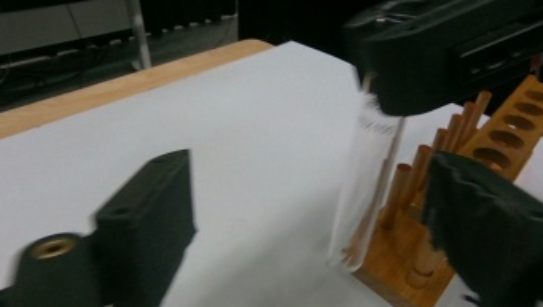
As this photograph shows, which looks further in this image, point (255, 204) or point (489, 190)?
point (255, 204)

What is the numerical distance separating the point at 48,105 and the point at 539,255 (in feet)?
1.67

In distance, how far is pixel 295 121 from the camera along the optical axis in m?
0.40

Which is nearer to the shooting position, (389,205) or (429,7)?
(429,7)

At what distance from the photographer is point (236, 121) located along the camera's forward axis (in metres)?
0.39

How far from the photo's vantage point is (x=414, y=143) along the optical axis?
373 mm

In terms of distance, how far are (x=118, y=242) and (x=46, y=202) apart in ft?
0.87

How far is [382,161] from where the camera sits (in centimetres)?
11.7

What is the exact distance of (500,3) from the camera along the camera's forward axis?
0.270ft

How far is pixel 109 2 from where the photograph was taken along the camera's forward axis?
5.278 feet

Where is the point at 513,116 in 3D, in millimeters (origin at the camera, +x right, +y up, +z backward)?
(183, 28, -257)

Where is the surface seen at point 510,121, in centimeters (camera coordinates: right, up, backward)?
(18.2, 2.4, -25.8)

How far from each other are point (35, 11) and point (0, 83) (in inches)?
18.64

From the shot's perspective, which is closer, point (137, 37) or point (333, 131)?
point (333, 131)

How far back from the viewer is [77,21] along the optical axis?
1563 mm

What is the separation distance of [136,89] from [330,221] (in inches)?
13.40

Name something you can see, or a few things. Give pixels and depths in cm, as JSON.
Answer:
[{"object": "wooden tube rack", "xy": [499, 129], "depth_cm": 23.8}]

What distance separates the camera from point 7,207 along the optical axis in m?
0.28
